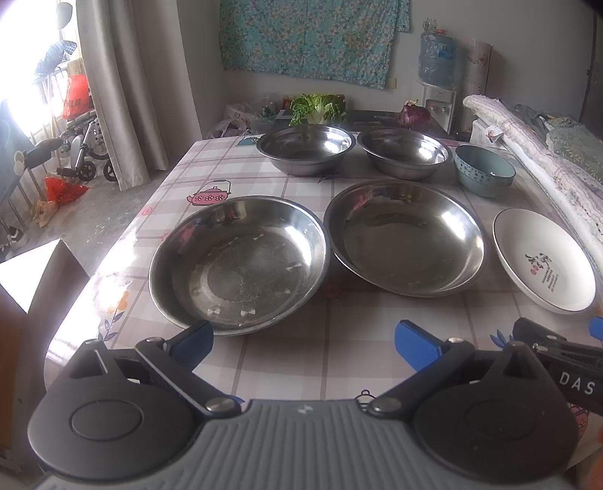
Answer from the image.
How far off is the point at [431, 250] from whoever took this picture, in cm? 31.3 cm
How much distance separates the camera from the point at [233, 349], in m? 0.241 m
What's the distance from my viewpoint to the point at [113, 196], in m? 1.406 m
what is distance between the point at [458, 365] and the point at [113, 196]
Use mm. 1849 mm
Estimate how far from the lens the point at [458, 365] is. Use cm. 7.3 cm
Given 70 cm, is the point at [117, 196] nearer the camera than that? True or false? False
